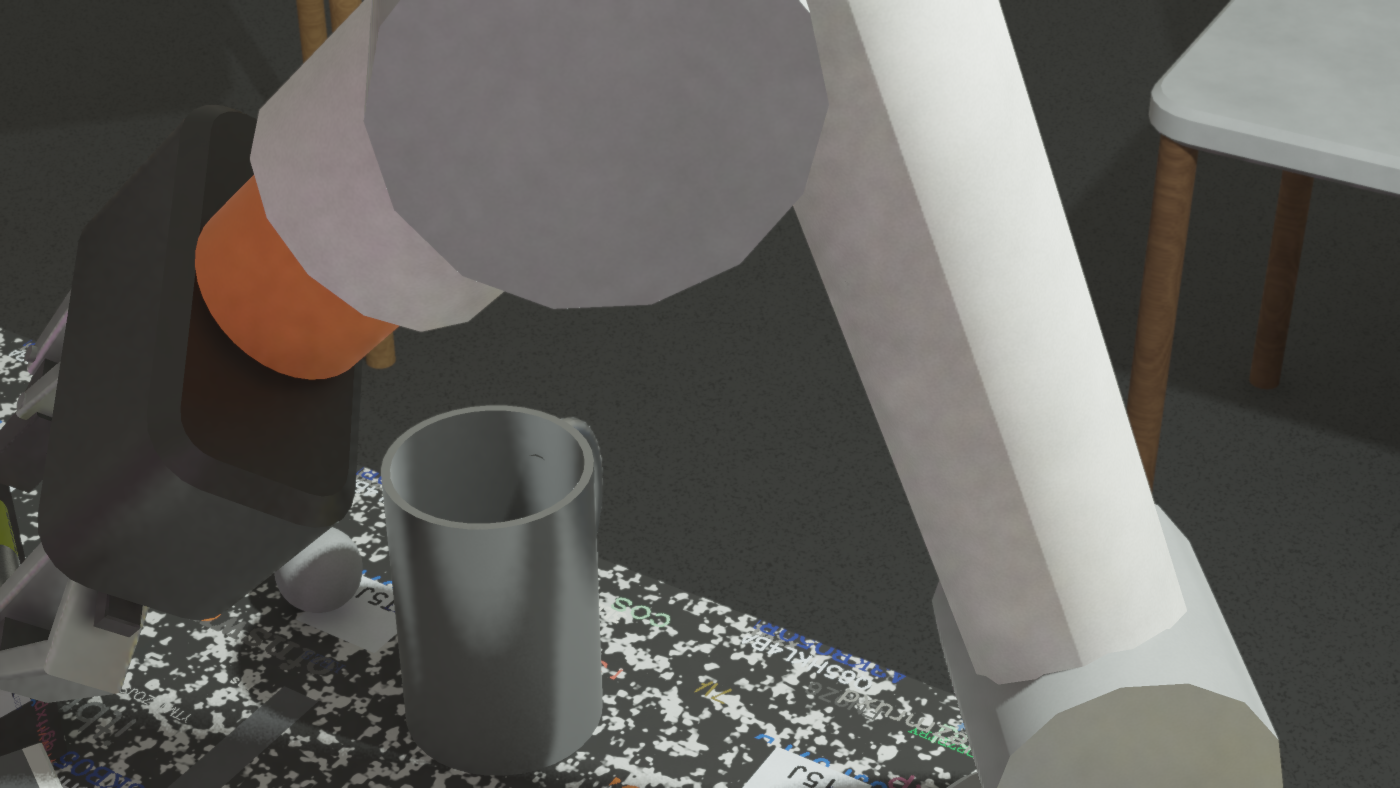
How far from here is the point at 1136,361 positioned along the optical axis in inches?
66.91

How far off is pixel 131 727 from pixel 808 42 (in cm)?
48.7

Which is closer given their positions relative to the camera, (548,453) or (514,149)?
(514,149)

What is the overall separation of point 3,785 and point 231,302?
112 millimetres

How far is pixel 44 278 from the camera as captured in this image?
2.277 meters

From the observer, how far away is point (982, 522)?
1.849ft

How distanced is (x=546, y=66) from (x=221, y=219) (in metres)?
0.119

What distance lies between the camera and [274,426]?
0.470m

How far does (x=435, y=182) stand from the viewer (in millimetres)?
390

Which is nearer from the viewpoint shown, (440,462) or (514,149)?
(514,149)

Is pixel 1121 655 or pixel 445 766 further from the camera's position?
pixel 445 766

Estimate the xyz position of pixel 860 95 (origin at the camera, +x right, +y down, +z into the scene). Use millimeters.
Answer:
(35, -66, 491)

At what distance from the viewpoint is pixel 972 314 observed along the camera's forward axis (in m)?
0.525

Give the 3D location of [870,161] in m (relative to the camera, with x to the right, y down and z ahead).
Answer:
(0.038, -0.052, 0.501)

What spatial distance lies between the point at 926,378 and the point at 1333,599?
1.397 m

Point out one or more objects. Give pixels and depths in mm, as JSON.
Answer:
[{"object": "ball", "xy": [322, 574], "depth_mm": 812}]

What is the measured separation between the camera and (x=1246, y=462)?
6.573 ft

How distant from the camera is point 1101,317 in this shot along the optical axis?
2.208 m
